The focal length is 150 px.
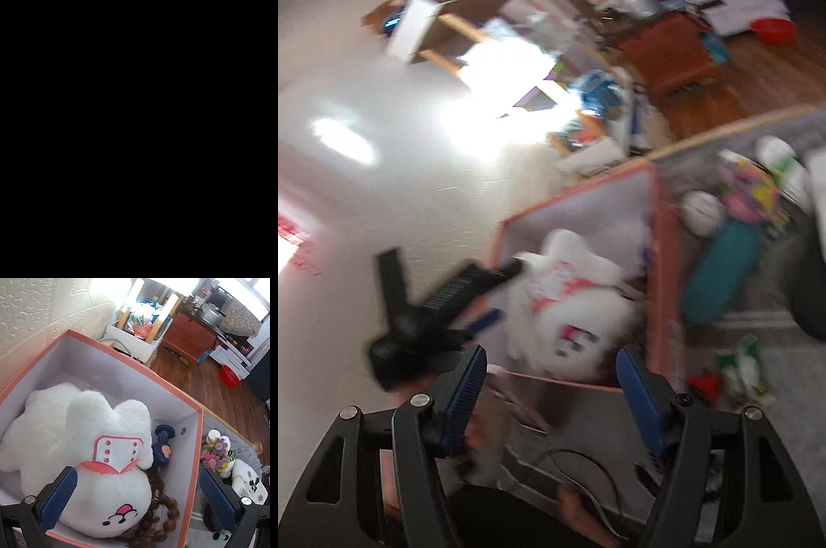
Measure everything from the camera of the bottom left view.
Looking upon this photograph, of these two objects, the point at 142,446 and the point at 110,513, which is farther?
the point at 142,446

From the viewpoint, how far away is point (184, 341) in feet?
4.138

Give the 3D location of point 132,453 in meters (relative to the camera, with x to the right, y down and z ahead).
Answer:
(-0.004, 0.051, 0.190)

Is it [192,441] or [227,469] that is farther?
[227,469]

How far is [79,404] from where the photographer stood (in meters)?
0.170

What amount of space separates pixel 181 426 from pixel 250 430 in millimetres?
1681

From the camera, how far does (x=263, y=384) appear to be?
196.4 centimetres

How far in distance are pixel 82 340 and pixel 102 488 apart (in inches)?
10.38

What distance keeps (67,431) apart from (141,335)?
20.51 inches

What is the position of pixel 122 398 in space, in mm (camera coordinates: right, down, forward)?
(-30, -35, 368)

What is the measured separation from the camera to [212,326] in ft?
3.527

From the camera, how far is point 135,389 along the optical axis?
0.333m

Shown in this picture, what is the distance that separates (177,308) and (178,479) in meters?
1.320

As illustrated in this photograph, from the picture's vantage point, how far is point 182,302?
1.029 metres

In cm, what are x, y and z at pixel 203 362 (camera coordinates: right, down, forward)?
(86.0, -66.0, 172.4)

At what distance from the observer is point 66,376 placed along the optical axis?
338mm

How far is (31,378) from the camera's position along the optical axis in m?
0.208

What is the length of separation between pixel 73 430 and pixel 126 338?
48.4cm

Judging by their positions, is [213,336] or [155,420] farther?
[213,336]

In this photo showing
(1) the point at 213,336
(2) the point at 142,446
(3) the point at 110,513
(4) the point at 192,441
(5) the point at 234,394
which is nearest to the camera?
(3) the point at 110,513

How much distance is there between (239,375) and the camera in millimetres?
1854

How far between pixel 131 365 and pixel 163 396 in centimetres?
9.7

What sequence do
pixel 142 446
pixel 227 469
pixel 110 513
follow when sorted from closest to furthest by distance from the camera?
pixel 110 513
pixel 142 446
pixel 227 469
